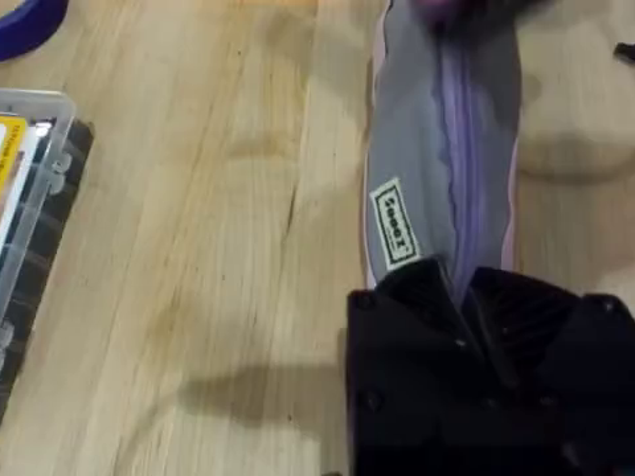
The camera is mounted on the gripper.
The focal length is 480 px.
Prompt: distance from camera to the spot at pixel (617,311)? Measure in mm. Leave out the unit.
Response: 151

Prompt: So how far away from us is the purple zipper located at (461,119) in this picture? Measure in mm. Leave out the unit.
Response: 188

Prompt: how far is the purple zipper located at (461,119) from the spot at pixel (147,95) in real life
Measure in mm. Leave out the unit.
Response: 232

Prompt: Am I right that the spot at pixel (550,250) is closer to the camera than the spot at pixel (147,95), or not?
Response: yep

